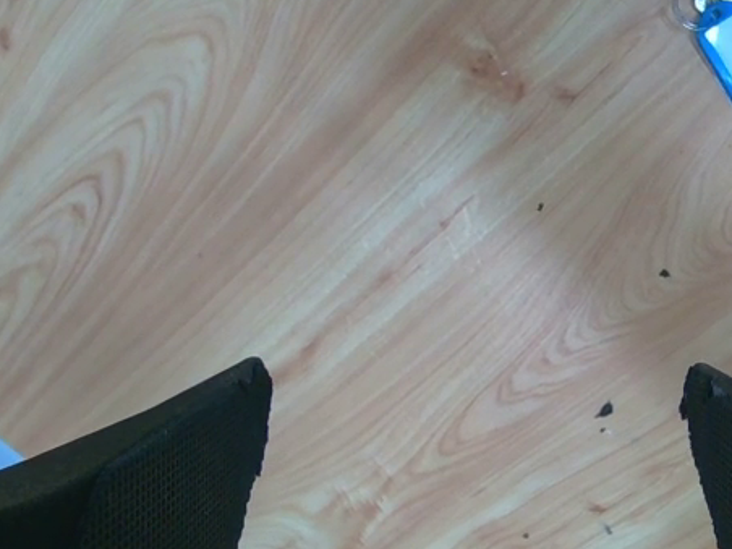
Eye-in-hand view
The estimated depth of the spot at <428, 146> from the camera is 300 mm.
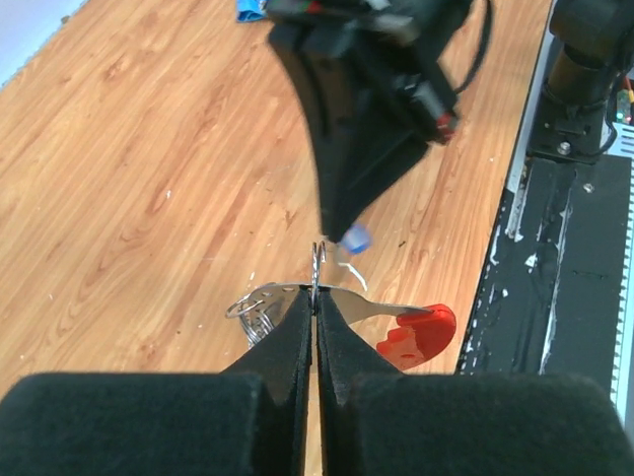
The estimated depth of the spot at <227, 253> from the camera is 462 mm.
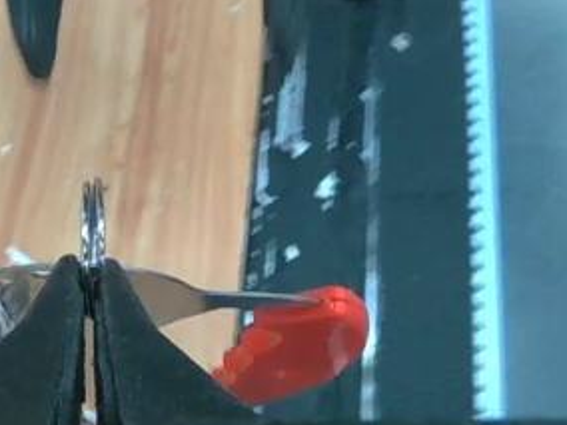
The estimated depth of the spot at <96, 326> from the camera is 109 mm.
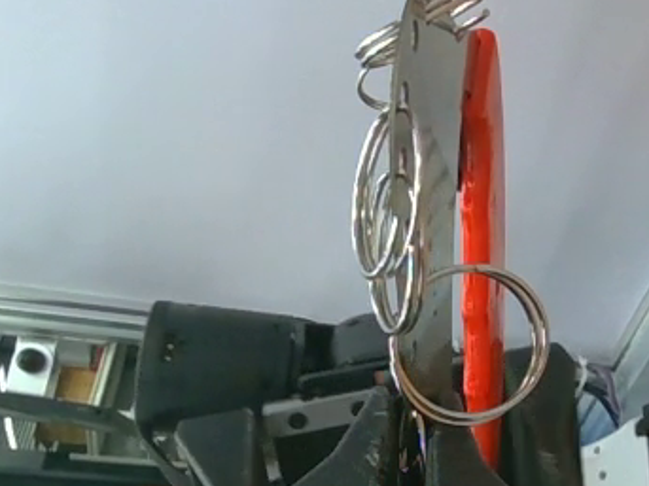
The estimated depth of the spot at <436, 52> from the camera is 137 mm.
